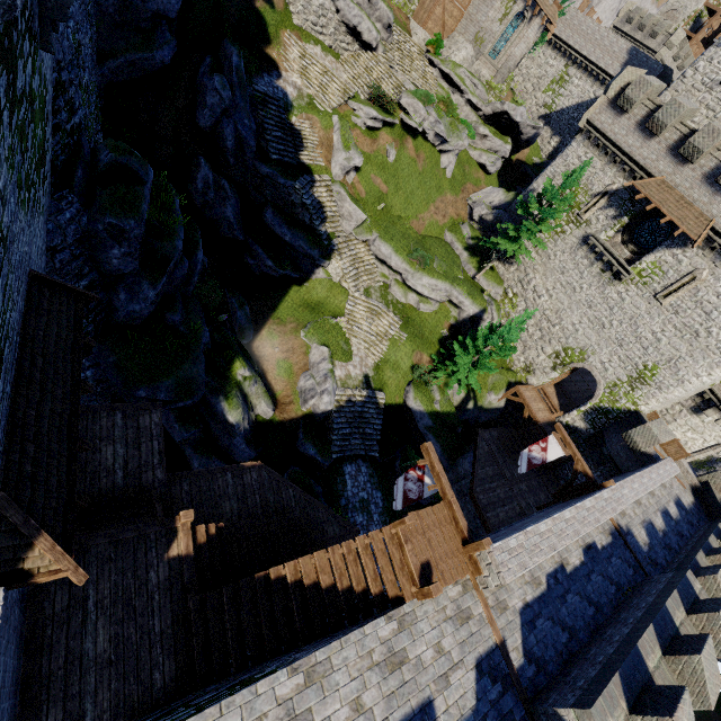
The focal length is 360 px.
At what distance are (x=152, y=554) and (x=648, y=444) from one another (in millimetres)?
26450

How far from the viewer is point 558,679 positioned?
9859 mm

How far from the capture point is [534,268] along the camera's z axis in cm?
2973

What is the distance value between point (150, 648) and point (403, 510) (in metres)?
16.4

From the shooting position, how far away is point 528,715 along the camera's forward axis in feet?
29.5

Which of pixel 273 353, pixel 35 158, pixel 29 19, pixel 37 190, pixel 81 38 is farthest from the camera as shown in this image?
pixel 273 353

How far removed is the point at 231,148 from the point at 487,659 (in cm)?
2507

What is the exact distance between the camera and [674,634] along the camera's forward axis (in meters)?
11.3

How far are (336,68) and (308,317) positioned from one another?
19349mm

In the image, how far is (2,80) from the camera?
397 centimetres

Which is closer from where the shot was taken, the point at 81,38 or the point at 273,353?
the point at 81,38

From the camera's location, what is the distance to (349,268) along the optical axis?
25.3m

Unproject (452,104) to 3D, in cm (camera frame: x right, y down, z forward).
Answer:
(811, -2264, 3184)

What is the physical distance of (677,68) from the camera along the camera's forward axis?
52.5 meters

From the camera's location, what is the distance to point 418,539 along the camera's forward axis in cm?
1004

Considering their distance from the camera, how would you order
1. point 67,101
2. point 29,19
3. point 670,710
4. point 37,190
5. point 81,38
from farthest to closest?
point 81,38, point 67,101, point 670,710, point 37,190, point 29,19

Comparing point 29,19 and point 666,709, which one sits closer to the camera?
point 29,19

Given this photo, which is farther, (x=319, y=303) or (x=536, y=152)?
(x=536, y=152)

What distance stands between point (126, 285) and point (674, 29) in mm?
80166

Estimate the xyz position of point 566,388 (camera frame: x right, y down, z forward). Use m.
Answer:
(18.70, 2.51, 32.78)

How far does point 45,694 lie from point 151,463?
5.23m

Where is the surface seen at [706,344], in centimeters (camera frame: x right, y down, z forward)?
(2080, -98, 2164)

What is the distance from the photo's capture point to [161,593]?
28.8 feet
